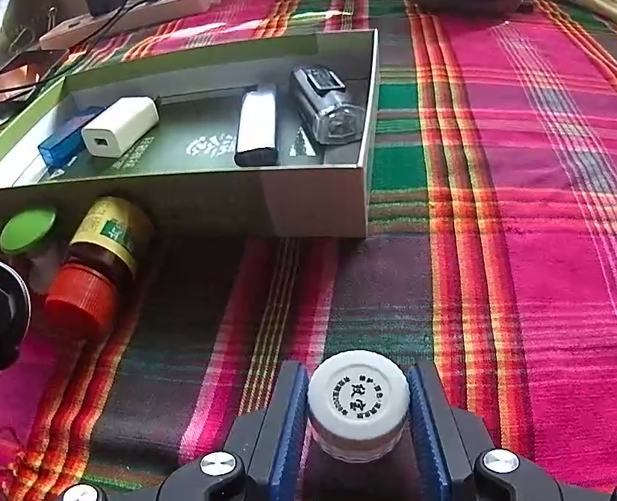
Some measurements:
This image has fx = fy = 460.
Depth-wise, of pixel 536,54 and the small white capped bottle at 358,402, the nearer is the small white capped bottle at 358,402.
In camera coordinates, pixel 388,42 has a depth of 331 mm.
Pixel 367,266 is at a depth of 174 mm.
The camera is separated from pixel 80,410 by 146 mm.
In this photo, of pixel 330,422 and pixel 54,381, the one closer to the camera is pixel 330,422.
